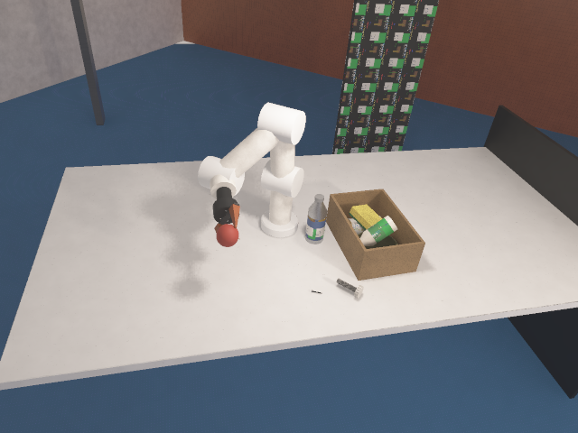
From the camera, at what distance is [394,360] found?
185.9cm

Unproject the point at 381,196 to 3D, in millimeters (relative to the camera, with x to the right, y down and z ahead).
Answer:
(327, -72, 1563)

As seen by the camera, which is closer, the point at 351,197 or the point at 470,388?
the point at 351,197

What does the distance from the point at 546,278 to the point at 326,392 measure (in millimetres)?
889

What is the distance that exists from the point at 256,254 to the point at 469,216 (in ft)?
2.723

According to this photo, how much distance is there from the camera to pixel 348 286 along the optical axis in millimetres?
1304

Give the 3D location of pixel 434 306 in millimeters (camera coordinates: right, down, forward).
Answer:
(427, 263, 1295)

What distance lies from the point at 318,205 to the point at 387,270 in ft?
0.967

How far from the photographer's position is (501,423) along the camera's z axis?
5.468 ft

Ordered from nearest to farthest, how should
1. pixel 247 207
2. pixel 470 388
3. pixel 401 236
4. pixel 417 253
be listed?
pixel 417 253 < pixel 401 236 < pixel 247 207 < pixel 470 388

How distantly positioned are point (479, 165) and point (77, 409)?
191.1cm

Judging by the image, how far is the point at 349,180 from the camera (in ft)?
5.963

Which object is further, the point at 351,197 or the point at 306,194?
the point at 306,194

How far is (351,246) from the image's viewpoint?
54.20 inches

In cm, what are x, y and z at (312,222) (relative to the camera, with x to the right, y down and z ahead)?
(7.4, 1.9, 143.2)

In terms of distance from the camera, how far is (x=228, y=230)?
3.814ft

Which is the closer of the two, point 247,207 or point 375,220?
point 375,220

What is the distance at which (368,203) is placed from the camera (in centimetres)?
157.6

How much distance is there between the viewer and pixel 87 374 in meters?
1.064

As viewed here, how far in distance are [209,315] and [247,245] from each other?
12.09 inches

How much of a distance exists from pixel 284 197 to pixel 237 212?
26.3 centimetres

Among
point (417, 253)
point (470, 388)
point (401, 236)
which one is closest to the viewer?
point (417, 253)

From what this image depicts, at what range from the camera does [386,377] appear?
5.876 feet
